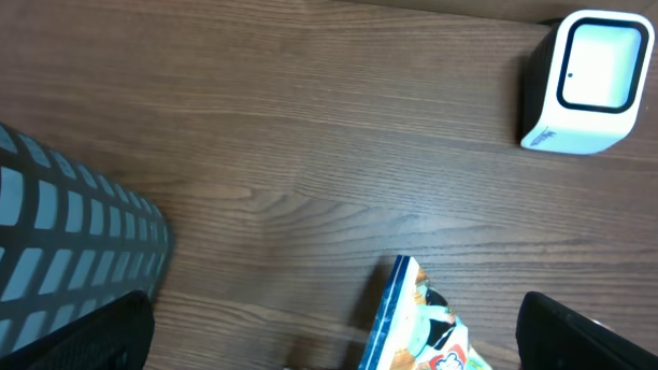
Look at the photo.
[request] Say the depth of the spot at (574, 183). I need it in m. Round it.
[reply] 0.39 m
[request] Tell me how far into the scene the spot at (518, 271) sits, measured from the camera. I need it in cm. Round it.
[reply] 37 cm
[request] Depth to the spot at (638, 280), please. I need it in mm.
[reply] 363 mm
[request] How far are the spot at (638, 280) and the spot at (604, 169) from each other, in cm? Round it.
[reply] 12 cm
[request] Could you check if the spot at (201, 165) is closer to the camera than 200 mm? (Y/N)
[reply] N
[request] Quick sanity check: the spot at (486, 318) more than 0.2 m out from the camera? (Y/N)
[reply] Y
